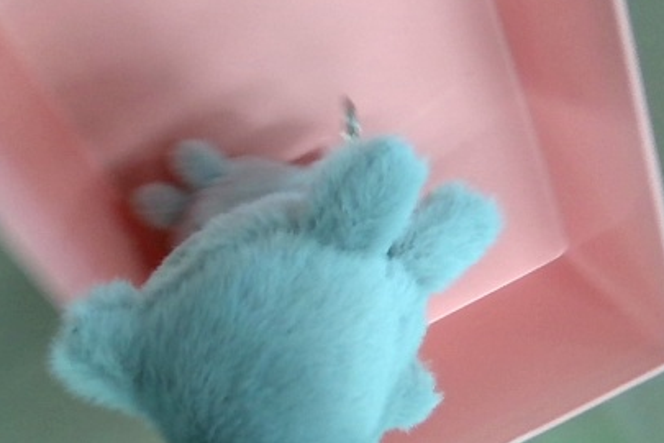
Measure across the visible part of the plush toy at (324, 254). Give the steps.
Real span: about 7.8 cm
Endpoints: (169, 442), (412, 149)
Apparent span = sqrt((412 - 169)^2 + (442 - 149)^2) = 381 px
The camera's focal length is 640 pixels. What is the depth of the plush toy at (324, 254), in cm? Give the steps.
Distance from the camera = focal length * real span / apparent span = 640 * 7.8 / 381 = 13.1 cm
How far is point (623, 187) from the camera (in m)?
0.306
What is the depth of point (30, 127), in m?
0.276
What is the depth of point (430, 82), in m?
0.339
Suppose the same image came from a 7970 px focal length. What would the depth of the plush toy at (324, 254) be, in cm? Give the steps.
Distance from the camera = focal length * real span / apparent span = 7970 * 7.8 / 381 = 163.2 cm
